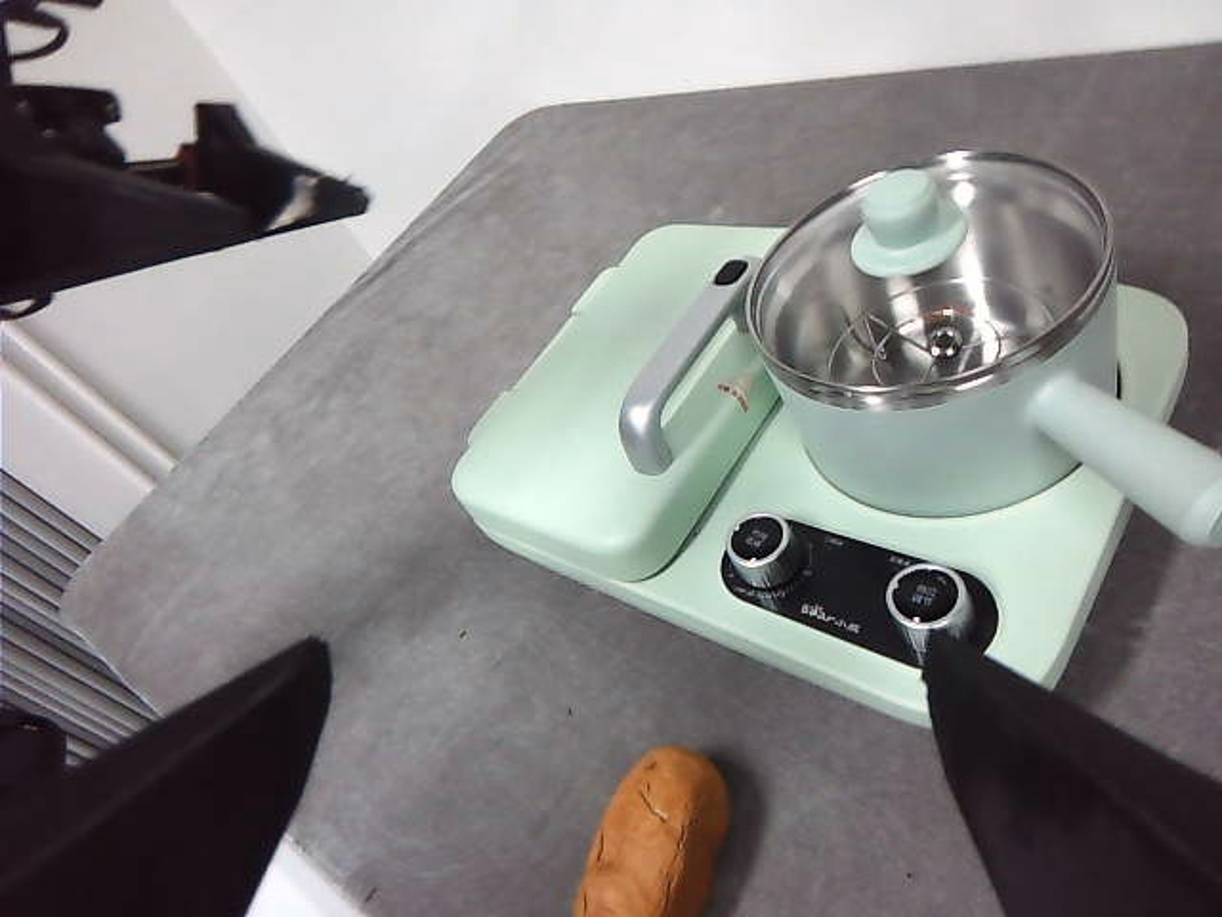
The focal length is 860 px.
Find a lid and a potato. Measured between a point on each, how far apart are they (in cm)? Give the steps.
Lid: at (951, 268), depth ≈ 38.1 cm
Potato: at (652, 860), depth ≈ 37.0 cm
Gap across the image ≈ 28.8 cm
Depth gap = 38.1 - 37.0 = 1.1 cm
Distance = sqrt(gap across the image^2 + depth gap^2) = sqrt(28.8^2 + 1.1^2) = 28.8 cm
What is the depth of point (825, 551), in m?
0.417
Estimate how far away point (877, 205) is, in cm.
35.8
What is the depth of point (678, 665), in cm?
47.9
